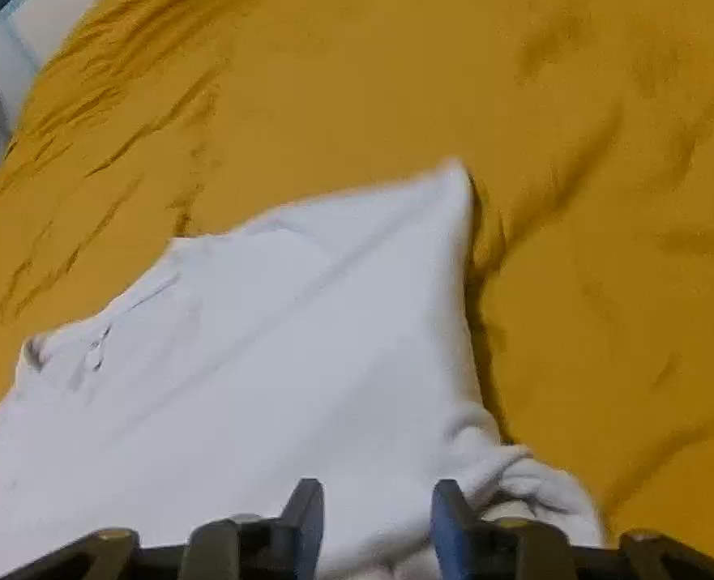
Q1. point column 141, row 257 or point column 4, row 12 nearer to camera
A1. Point column 141, row 257

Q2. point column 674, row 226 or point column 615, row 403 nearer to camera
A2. Point column 615, row 403

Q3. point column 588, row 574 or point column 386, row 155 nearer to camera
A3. Point column 588, row 574

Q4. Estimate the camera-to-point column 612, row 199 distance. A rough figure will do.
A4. 243 millimeters

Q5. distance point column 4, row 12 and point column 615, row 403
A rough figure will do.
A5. 2139 millimeters

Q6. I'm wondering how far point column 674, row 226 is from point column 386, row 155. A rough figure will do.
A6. 195 millimeters

